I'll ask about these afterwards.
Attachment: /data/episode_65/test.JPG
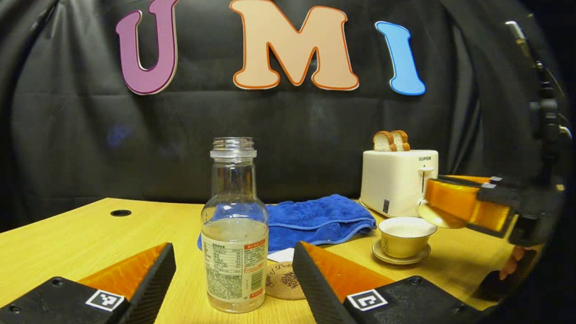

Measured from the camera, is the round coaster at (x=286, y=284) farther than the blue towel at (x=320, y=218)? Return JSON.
{"value": false}
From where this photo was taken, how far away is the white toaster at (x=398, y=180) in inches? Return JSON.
{"value_in": 16.9}
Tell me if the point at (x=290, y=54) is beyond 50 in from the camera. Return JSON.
{"value": false}
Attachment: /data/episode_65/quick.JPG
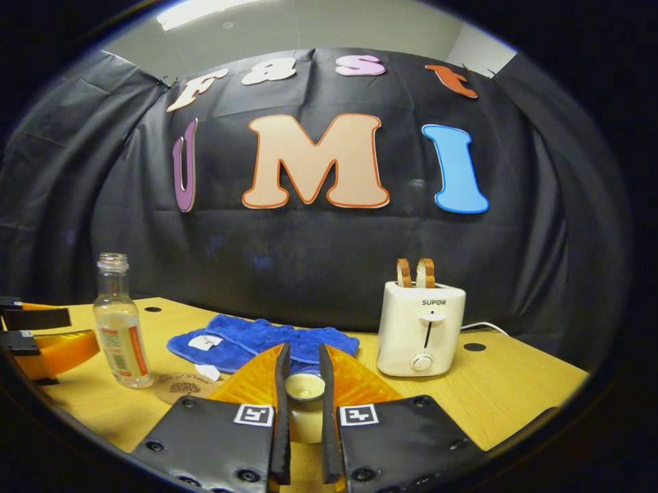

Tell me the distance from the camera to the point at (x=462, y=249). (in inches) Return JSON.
{"value_in": 19.3}
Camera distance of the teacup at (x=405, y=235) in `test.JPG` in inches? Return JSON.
{"value_in": 10.8}
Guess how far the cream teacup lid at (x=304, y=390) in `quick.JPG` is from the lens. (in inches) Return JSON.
{"value_in": 3.9}
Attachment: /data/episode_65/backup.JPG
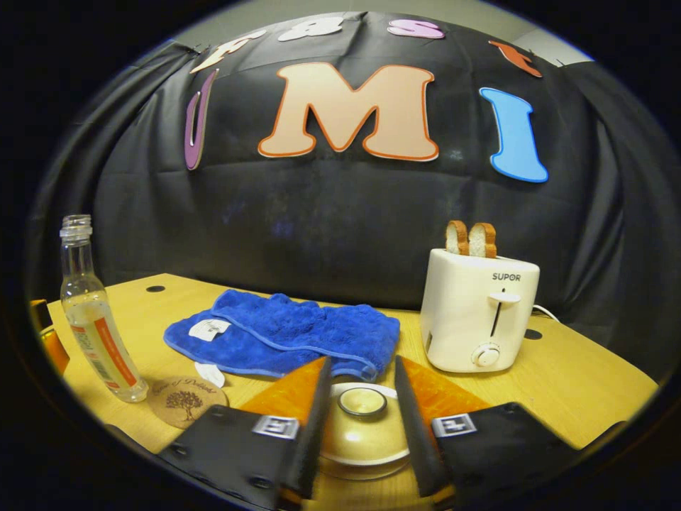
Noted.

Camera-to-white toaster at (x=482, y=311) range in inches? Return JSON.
{"value_in": 8.4}
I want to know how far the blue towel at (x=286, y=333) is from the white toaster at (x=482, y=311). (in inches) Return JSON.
{"value_in": 10.2}
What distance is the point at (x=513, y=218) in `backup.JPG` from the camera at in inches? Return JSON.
{"value_in": 15.0}
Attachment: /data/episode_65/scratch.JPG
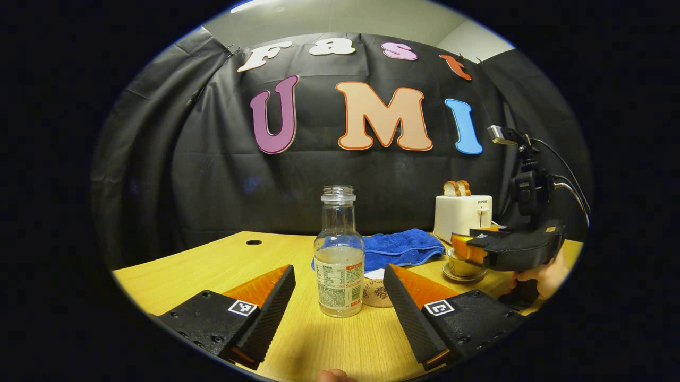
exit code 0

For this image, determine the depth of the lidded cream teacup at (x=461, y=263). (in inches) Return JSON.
{"value_in": 8.3}
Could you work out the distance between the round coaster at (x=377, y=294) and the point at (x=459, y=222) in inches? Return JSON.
{"value_in": 12.3}
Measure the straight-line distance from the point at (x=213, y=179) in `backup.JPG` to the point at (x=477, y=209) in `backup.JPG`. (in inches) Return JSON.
{"value_in": 24.6}
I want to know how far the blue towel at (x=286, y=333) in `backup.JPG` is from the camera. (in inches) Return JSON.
{"value_in": 11.8}
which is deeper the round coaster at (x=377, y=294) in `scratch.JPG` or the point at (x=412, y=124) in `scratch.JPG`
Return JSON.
{"value": "point at (x=412, y=124) in `scratch.JPG`"}
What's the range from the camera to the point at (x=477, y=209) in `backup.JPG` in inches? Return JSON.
{"value_in": 15.8}
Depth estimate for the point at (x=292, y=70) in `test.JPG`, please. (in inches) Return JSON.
{"value_in": 21.6}
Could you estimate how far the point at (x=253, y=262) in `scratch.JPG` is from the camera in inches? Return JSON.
{"value_in": 14.0}
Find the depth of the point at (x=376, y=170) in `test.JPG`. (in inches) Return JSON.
{"value_in": 20.5}
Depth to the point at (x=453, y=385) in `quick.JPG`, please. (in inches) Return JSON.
{"value_in": 9.6}
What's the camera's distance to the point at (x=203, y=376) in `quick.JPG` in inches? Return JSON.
{"value_in": 9.4}
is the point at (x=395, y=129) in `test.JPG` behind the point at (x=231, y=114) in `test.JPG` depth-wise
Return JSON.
{"value": true}
